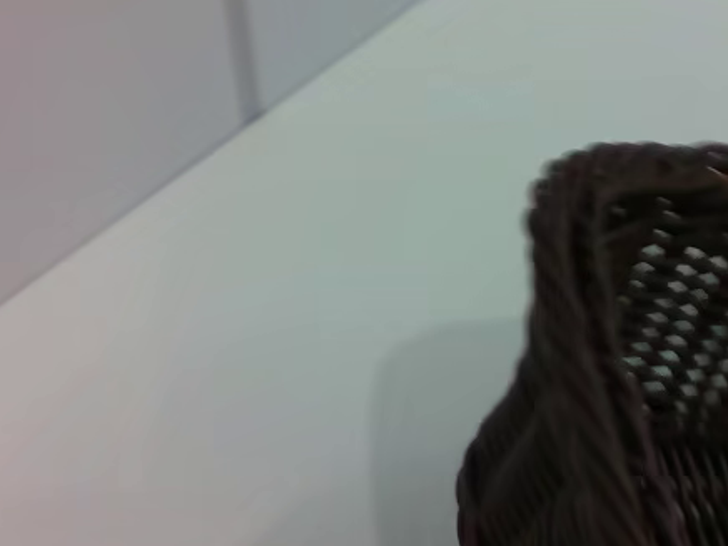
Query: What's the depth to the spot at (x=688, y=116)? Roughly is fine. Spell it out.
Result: forty-six centimetres
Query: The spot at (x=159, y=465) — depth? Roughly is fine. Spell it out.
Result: thirty-nine centimetres
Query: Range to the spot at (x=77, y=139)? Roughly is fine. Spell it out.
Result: forty-one centimetres
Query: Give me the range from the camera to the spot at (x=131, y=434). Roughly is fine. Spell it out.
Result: thirty-nine centimetres
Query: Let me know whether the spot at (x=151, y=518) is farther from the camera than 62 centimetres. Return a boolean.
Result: false
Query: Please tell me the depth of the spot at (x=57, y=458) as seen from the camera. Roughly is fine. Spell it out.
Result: thirty-nine centimetres
